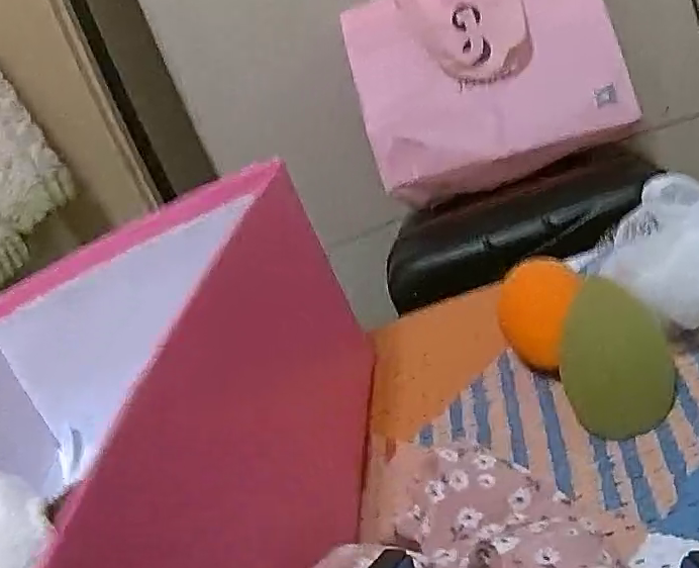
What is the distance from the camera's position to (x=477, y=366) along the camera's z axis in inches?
13.02

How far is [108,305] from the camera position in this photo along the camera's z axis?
1.257 ft

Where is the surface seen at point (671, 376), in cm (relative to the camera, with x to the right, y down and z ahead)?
(11.1, 3.1, 24.4)

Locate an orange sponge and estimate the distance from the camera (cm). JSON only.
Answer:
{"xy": [537, 311], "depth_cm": 29.2}

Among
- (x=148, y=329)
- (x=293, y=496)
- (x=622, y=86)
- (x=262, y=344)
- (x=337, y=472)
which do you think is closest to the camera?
(x=293, y=496)

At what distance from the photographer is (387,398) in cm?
33.9

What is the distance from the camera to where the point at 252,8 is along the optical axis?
97.7cm

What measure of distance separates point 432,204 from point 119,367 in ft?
2.019

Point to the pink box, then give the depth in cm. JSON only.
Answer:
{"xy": [229, 412], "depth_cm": 20.5}

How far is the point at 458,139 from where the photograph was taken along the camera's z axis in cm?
87.4

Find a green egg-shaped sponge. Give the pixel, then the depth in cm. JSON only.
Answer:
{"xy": [618, 372], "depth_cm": 24.0}

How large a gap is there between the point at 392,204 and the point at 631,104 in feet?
1.223

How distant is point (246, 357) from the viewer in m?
0.230

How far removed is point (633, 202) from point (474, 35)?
0.907ft

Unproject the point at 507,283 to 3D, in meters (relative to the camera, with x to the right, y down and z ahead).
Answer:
(0.065, -0.001, 0.310)

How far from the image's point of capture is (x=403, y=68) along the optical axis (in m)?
0.894

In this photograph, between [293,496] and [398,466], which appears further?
[398,466]

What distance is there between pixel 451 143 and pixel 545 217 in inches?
5.70

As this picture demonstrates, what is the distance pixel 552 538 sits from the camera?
0.173m

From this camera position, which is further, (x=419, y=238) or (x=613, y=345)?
(x=419, y=238)
